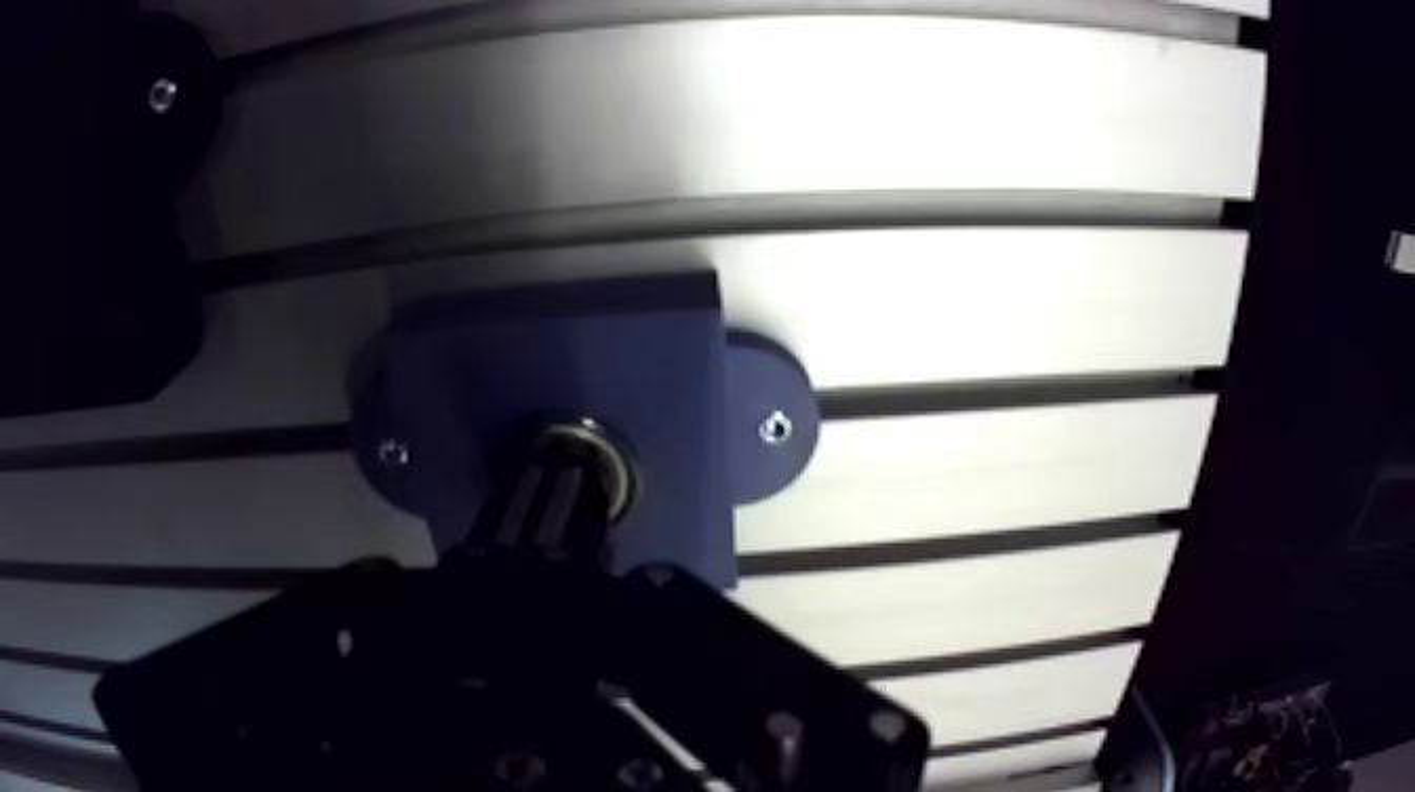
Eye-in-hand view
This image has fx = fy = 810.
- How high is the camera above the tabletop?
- 17.9 cm.
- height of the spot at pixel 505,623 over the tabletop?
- 9.4 cm.
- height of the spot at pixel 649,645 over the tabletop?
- 8.9 cm.
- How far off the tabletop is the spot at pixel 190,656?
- 10.5 cm.
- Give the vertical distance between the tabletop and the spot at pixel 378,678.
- 10.9 cm.
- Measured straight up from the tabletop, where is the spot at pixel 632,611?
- 8.5 cm.
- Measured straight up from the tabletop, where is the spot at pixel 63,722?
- 0.0 cm.
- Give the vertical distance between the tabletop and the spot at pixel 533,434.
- 2.7 cm.
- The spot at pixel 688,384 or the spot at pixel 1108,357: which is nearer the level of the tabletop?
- The spot at pixel 1108,357.
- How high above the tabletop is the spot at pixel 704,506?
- 2.5 cm.
